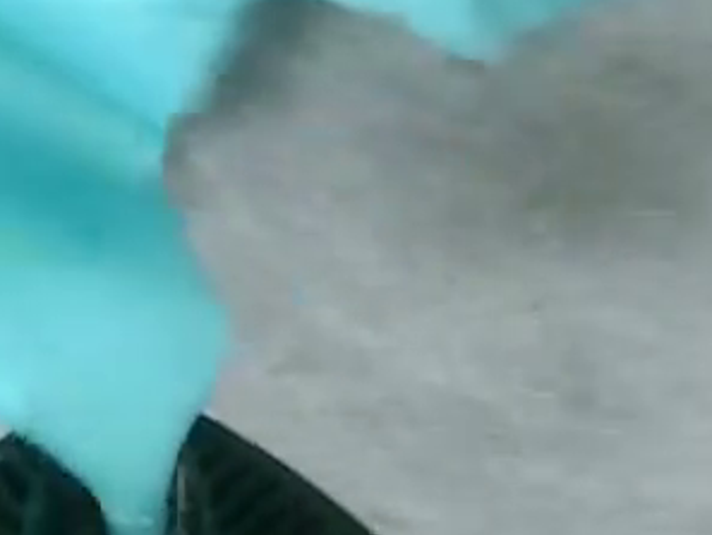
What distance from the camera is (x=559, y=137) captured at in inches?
5.48

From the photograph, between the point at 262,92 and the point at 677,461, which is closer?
the point at 262,92

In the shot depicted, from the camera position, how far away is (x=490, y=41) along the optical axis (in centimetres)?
12.3

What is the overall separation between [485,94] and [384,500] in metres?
0.08

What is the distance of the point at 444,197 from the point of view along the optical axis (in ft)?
0.47

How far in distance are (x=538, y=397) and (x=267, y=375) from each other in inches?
1.58

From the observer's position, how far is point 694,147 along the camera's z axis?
0.460 ft

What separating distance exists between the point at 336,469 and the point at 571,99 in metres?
0.07

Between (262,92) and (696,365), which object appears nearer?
(262,92)

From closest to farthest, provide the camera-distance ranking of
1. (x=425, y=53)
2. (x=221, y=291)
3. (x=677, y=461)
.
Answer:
(x=425, y=53)
(x=221, y=291)
(x=677, y=461)

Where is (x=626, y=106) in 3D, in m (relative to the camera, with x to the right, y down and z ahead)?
(0.032, -0.019, 0.137)

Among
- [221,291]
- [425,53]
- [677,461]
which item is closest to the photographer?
[425,53]

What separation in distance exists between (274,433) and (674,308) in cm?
6.1

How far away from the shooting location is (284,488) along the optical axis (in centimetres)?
11.5

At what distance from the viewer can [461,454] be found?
0.17 metres

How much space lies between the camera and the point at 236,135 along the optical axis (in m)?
0.14

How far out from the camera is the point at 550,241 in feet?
0.49

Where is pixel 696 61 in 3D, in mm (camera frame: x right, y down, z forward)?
(39, -24, 133)

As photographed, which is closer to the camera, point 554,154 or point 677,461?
point 554,154

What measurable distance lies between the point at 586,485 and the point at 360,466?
0.117 feet

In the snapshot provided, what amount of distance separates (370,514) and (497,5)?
0.10 metres

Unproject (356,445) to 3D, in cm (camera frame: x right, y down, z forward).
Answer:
(0.0, 2.8, 17.3)

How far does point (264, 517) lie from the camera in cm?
11.1
